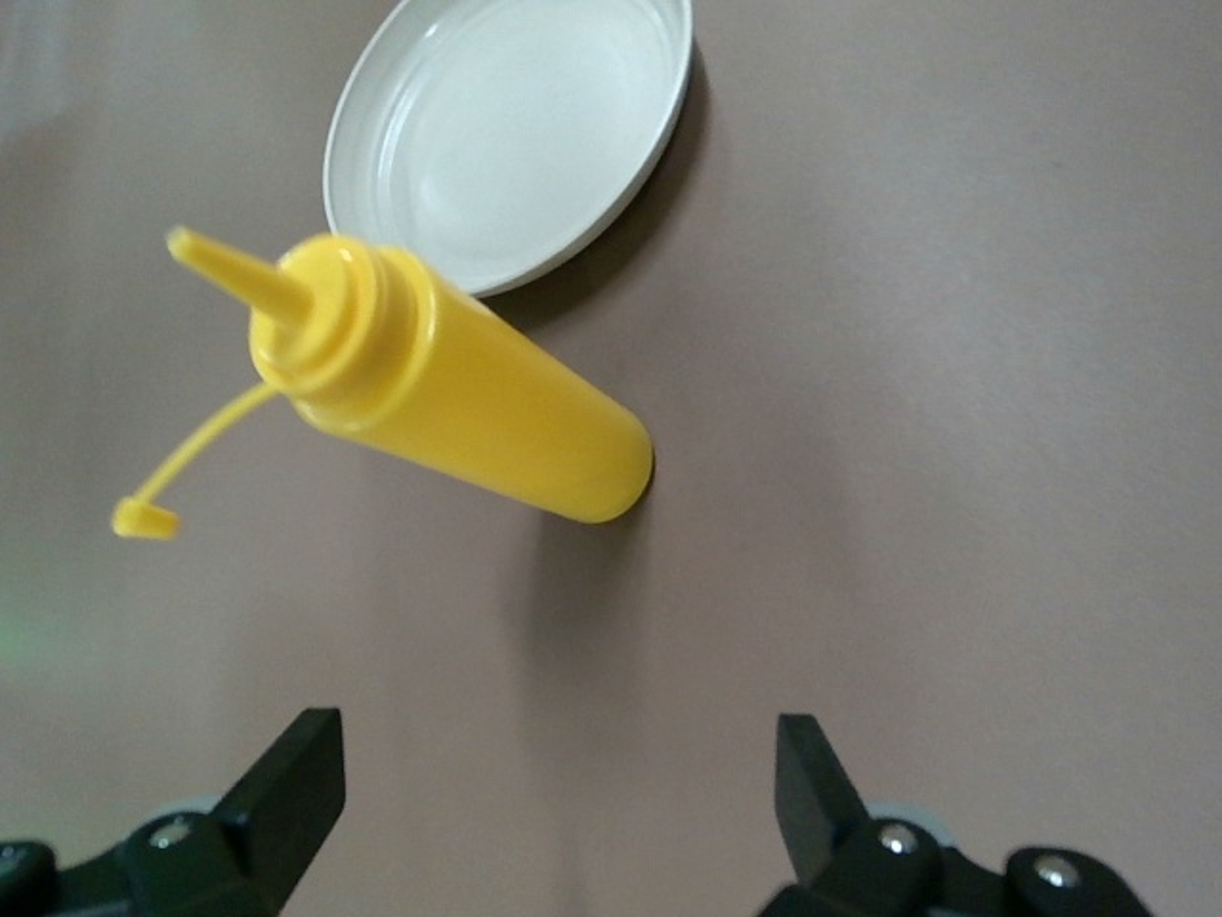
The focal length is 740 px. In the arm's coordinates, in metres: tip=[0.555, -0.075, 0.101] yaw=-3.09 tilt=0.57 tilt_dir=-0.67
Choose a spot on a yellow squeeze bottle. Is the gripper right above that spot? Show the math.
Yellow squeeze bottle: pixel (384, 354)
Going straight down, the gripper lands at: (714, 698)
Gap right in the picture ≈ -0.022 m
Gap up in the picture ≈ 0.079 m
Picture right, in the arm's axes = (cos(yaw), sin(yaw)) = (cos(-3.09), sin(-3.09)) = (-0.999, -0.052)
Picture up, in the arm's axes = (-sin(yaw), cos(yaw)) = (0.052, -0.999)
Move = gap right × picture right + gap up × picture up = -0.022 × (-0.999, -0.052) + 0.079 × (0.052, -0.999) = (0.026, -0.078) m
Target = tip + move = (0.555, -0.075) + (0.026, -0.078) = (0.581, -0.153) m
Distance to move = √(0.026² + (-0.078)²) = 0.082 m
Lined up (within 0.02 m)? 0.082 ≥ 0.02, so no
